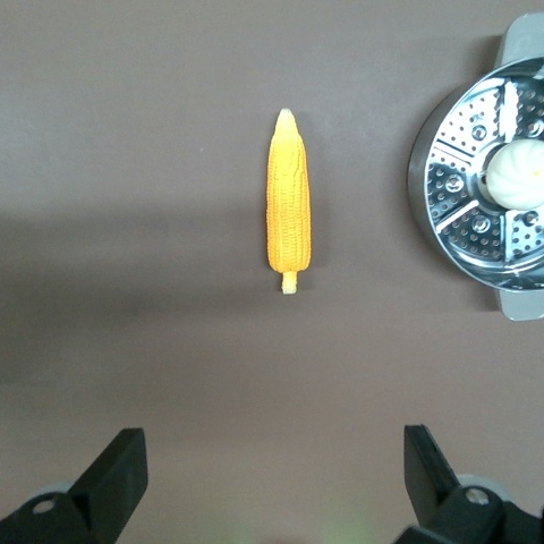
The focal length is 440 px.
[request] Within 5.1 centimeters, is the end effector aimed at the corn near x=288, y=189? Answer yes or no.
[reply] no
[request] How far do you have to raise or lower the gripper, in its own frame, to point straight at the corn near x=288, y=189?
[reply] 11.4 centimeters up
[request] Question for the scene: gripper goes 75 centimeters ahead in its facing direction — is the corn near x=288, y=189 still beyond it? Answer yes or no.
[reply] no
